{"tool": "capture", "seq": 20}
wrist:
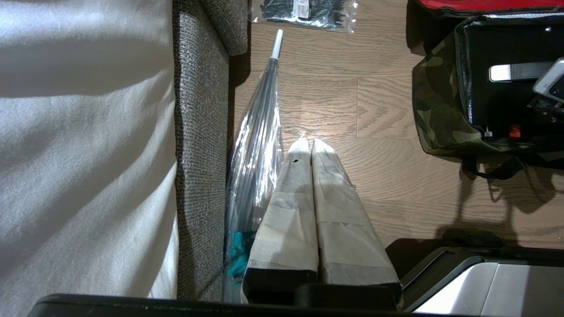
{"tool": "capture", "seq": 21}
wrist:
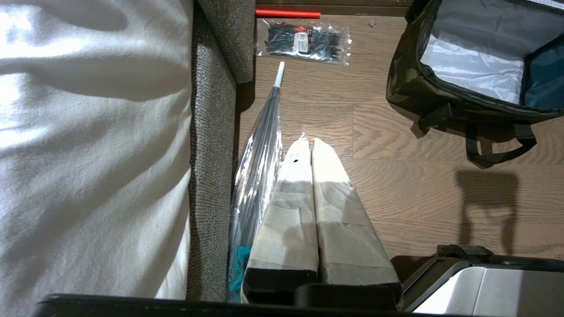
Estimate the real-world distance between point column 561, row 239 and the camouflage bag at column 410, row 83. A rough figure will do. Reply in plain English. The distance of point column 561, row 239 from the camouflage bag at column 410, row 83 is about 0.51 m.
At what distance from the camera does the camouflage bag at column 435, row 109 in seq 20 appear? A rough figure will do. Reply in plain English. The camera is separated from the camouflage bag at column 435, row 109 in seq 20 by 0.55 m.
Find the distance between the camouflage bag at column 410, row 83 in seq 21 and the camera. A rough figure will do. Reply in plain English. The estimated depth of the camouflage bag at column 410, row 83 in seq 21 from the camera is 0.57 m.
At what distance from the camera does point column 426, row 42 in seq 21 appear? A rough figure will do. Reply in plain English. The camera sees point column 426, row 42 in seq 21 at a depth of 0.56 m.
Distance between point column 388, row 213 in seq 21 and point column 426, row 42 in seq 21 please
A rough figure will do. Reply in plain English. A straight line from point column 388, row 213 in seq 21 to point column 426, row 42 in seq 21 would be 0.37 m long.
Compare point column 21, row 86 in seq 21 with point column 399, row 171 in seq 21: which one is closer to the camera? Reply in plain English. Of point column 399, row 171 in seq 21 and point column 21, row 86 in seq 21, the one nearer the lens is point column 21, row 86 in seq 21.
